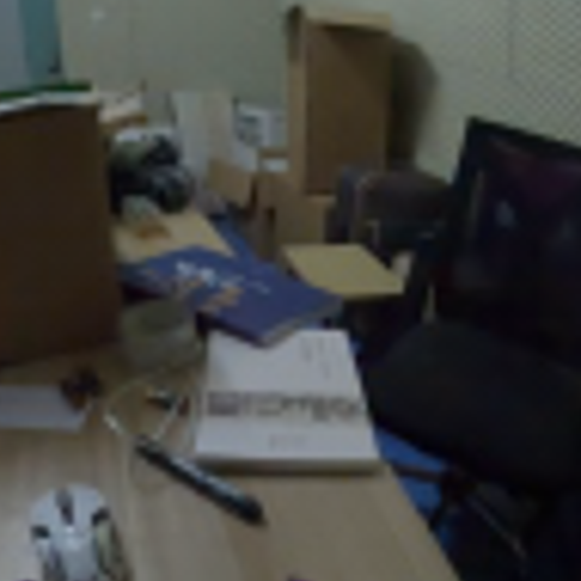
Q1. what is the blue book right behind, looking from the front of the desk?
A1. it's right behind the white book, slightly overlapping it.

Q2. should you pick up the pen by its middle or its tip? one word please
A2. middle

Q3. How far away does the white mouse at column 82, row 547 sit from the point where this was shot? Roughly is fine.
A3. 0.3 m.

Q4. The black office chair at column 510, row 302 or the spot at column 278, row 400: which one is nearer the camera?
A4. The spot at column 278, row 400.

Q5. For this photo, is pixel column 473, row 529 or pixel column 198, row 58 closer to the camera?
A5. Pixel column 473, row 529.

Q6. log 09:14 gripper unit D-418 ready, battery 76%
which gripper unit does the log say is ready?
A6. the log says unit D-418 is ready.

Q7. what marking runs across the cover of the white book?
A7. there's a dark band of blurry printed lettering across it.

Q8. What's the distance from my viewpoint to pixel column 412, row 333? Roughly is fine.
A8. 1.3 m.

